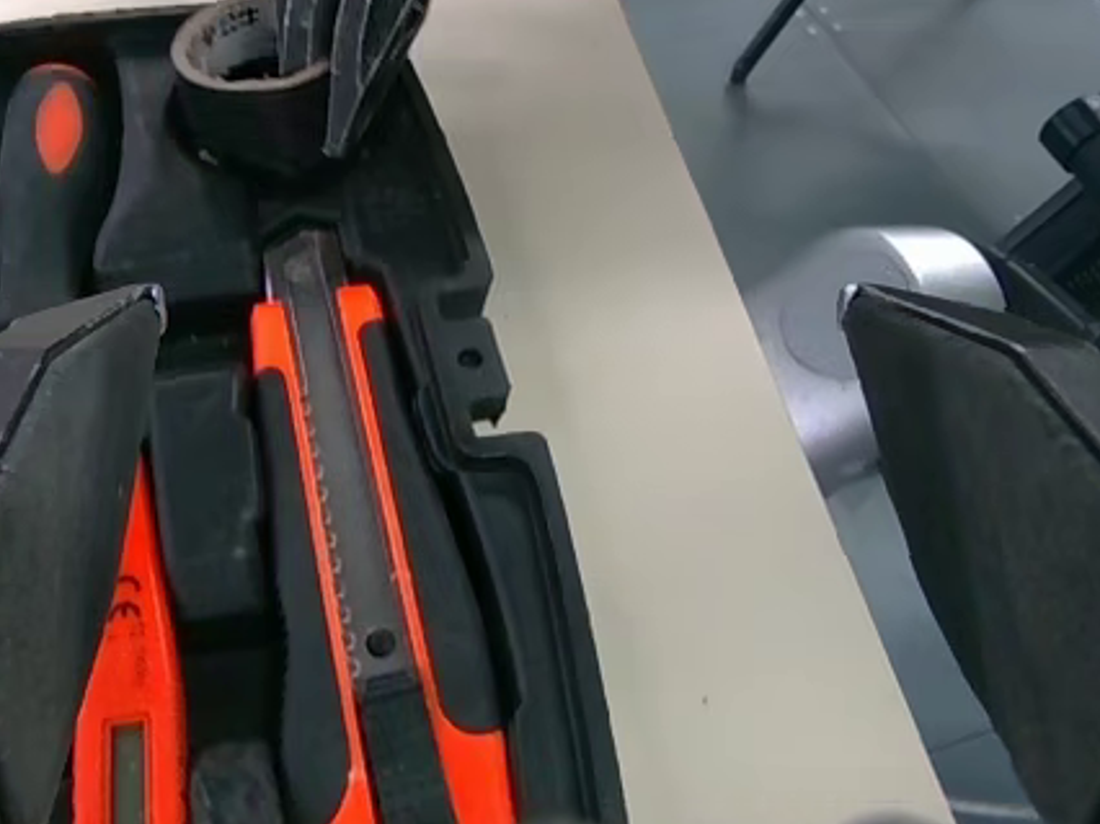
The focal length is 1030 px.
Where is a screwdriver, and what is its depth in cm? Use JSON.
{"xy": [391, 719], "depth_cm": 16.6}
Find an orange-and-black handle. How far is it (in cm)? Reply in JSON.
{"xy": [132, 716], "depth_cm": 16.8}
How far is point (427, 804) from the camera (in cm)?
15.8
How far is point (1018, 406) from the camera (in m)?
0.074
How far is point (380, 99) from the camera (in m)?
0.235
